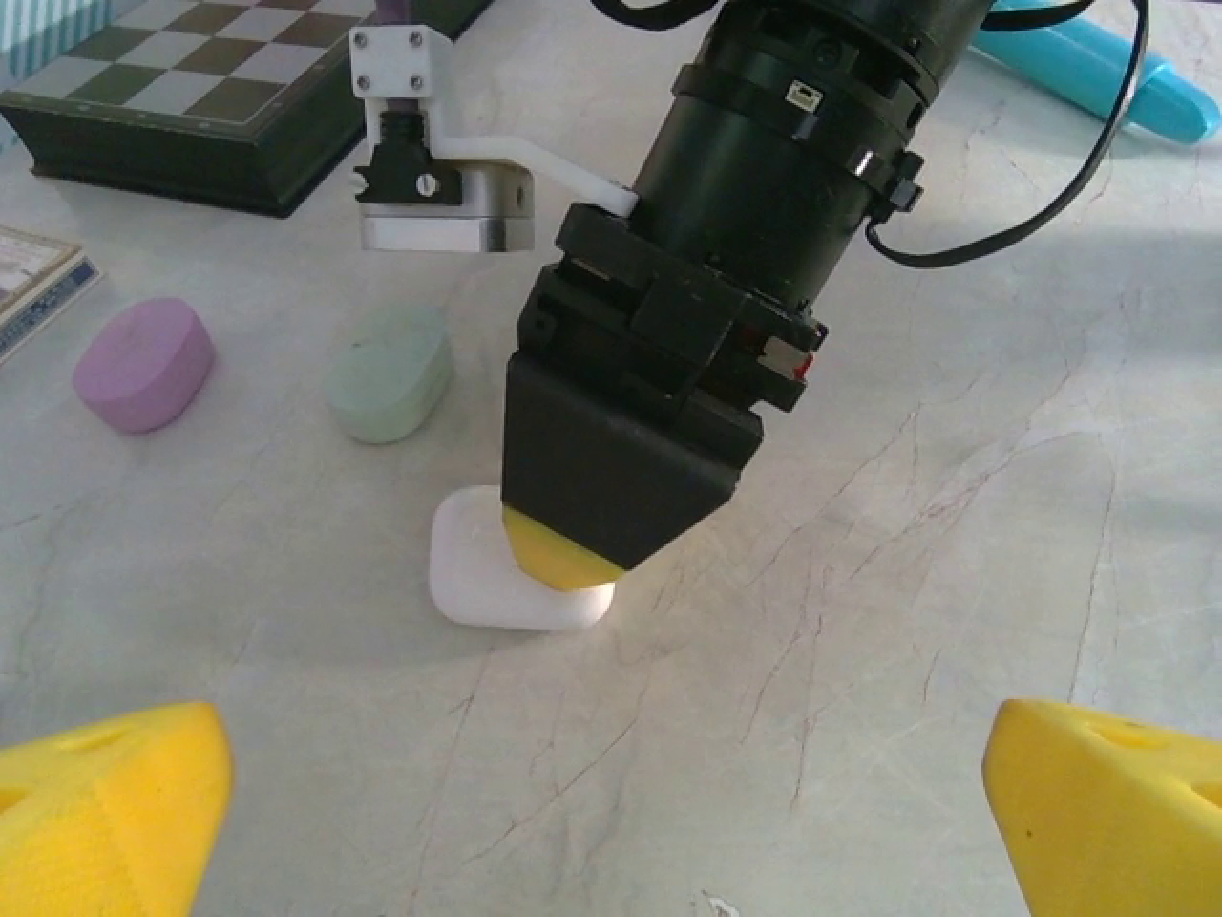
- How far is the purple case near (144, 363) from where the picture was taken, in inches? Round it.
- 12 inches
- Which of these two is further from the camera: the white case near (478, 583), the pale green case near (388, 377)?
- the pale green case
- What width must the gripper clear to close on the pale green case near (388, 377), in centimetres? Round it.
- 4 centimetres
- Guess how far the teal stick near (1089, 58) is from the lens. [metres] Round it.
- 0.38 metres
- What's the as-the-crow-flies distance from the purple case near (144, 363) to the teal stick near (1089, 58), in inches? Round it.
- 19 inches
